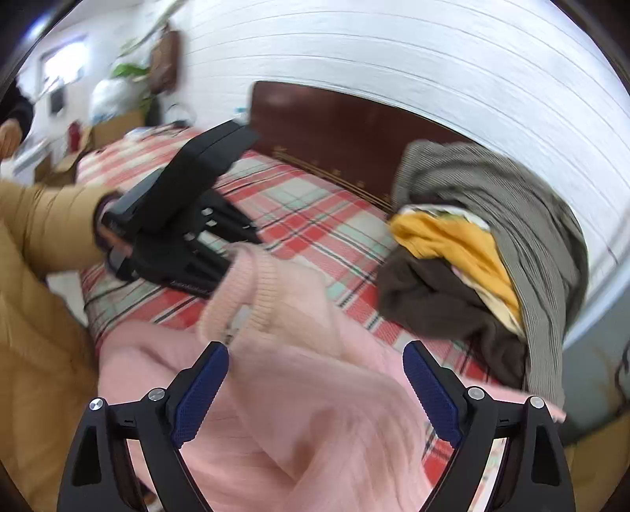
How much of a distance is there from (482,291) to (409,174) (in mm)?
250

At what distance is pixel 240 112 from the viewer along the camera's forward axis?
68.6 centimetres

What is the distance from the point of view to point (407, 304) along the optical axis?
1.052ft

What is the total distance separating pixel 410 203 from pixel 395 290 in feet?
0.654

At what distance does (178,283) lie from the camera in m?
0.151

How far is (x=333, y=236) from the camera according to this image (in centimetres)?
44.3

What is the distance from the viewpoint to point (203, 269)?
0.537 feet

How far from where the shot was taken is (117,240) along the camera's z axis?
5.46 inches

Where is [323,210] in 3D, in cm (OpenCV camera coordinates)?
(1.7, -13.6, 49.7)

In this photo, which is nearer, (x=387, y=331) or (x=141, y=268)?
(x=141, y=268)

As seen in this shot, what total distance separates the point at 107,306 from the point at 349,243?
0.420 metres

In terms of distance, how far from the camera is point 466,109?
1.097ft

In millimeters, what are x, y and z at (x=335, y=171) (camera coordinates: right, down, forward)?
(51, -270, 593)

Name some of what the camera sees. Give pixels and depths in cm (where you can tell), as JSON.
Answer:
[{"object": "cuff", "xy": [256, 287], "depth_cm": 17.8}, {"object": "sweater", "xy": [299, 386]}]

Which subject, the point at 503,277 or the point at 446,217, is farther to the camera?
the point at 446,217

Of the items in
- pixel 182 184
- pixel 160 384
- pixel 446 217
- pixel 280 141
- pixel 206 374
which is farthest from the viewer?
pixel 280 141

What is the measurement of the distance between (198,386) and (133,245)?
0.123 meters

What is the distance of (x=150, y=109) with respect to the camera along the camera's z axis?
1.020 metres
